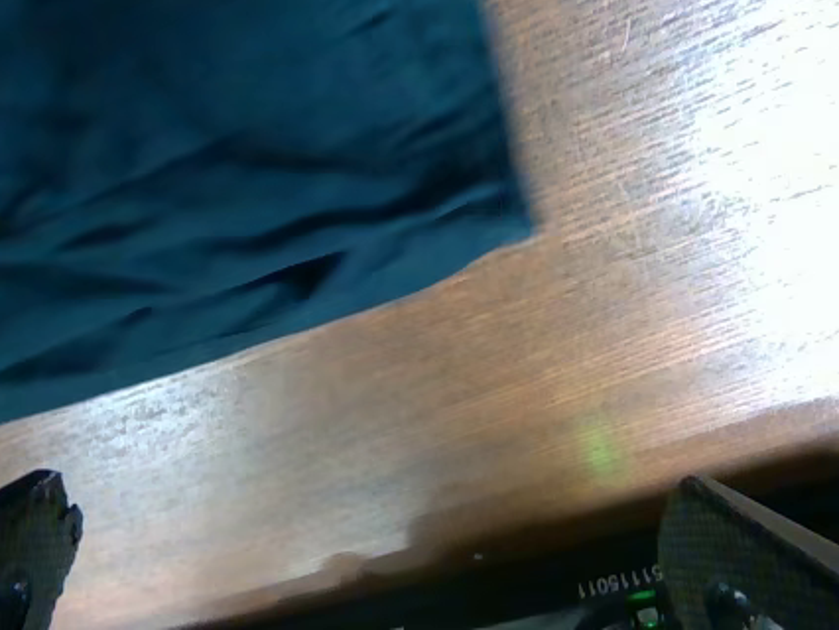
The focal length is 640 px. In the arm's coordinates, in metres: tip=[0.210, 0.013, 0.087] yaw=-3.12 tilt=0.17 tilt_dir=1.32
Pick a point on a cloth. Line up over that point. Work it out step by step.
Cloth: pixel (125, 144)
Where the gripper would land: (384, 201)
Offset right in the image ≈ -0.070 m
Offset up in the image ≈ 0.016 m
Image right, in the arm's axes = (cos(yaw), sin(yaw)) = (cos(-3.12), sin(-3.12)) = (-1.000, -0.022)
Image up, in the arm's axes = (-sin(yaw), cos(yaw)) = (0.022, -1.000)
Move = offset right × image right + offset up × image up = -0.070 × (-1.000, -0.022) + 0.016 × (0.022, -1.000) = (0.070, -0.014) m
New position = tip + move = (0.210, 0.013) + (0.070, -0.014) = (0.280, -0.001) m
Distance to move = √(0.070² + (-0.014)²) = 0.071 m
Lined up to begin with (within 0.02 m)? 0.071 ≥ 0.02, so no
